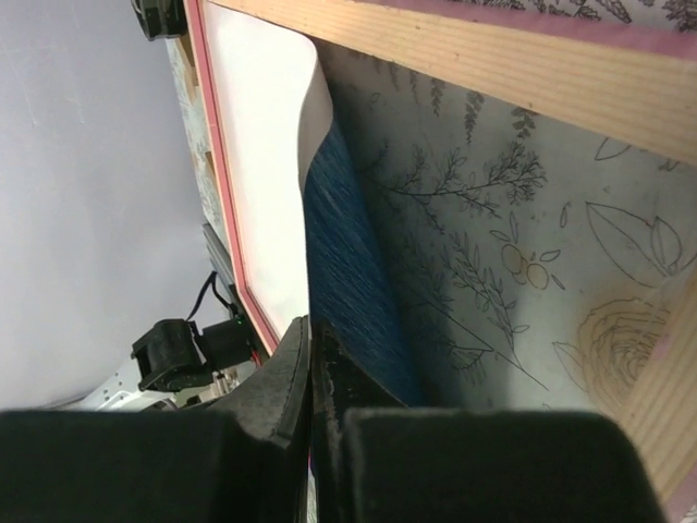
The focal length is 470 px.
Of the spot at pixel (323, 392) and the spot at pixel (572, 287), the one sitting further away is the spot at pixel (572, 287).
The spot at pixel (260, 154) appears at a camera distance of 35.0 centimetres.
The camera sees the spot at pixel (665, 450) at a depth of 9.9 centimetres.
The distance between the camera and the spot at pixel (156, 230) comes out to 82.4 centimetres.
For the spot at pixel (606, 382) versus the spot at pixel (393, 449), closer to the camera is the spot at pixel (393, 449).
Taking depth into account, the spot at pixel (156, 230) and the spot at pixel (606, 382) are 81.2 centimetres apart.
